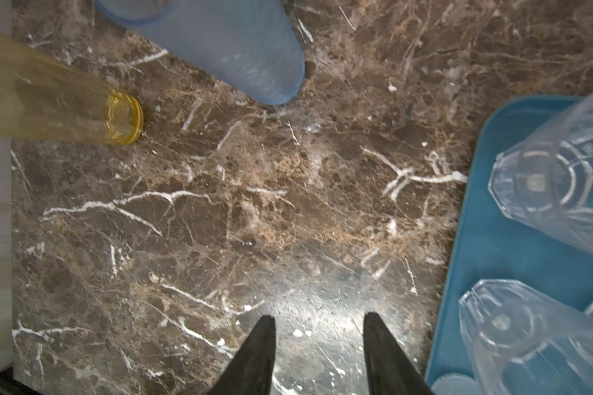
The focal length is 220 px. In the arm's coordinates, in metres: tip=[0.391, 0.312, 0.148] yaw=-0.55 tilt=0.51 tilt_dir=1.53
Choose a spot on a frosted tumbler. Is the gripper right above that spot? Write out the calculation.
Frosted tumbler: pixel (234, 38)
Where the gripper would land: (355, 249)
Offset right in the image ≈ -0.058 m
Offset up in the image ≈ 0.135 m
Image right, in the arm's axes = (cos(yaw), sin(yaw)) = (cos(-0.55), sin(-0.55)) = (0.853, -0.523)
Image up, in the arm's axes = (-sin(yaw), cos(yaw)) = (0.523, 0.853)
Move = offset right × image right + offset up × image up = -0.058 × (0.853, -0.523) + 0.135 × (0.523, 0.853) = (0.021, 0.145) m
Goal = tip + move = (0.391, 0.312) + (0.021, 0.145) = (0.412, 0.457) m
Distance to move = √(0.021² + 0.145²) = 0.147 m
Lined up (within 0.02 m)? 0.147 ≥ 0.02, so no
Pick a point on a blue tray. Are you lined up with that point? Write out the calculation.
Blue tray: pixel (499, 247)
Where the gripper would land: (355, 249)
Offset right in the image ≈ 0.121 m
Offset up in the image ≈ 0.010 m
Image right, in the arm's axes = (cos(yaw), sin(yaw)) = (cos(-0.55), sin(-0.55)) = (0.853, -0.523)
Image up, in the arm's axes = (-sin(yaw), cos(yaw)) = (0.523, 0.853)
Move = offset right × image right + offset up × image up = 0.121 × (0.853, -0.523) + 0.010 × (0.523, 0.853) = (0.108, -0.055) m
Goal = tip + move = (0.391, 0.312) + (0.108, -0.055) = (0.499, 0.257) m
Distance to move = √(0.108² + (-0.055)²) = 0.121 m
Lined up (within 0.02 m)? 0.121 ≥ 0.02, so no
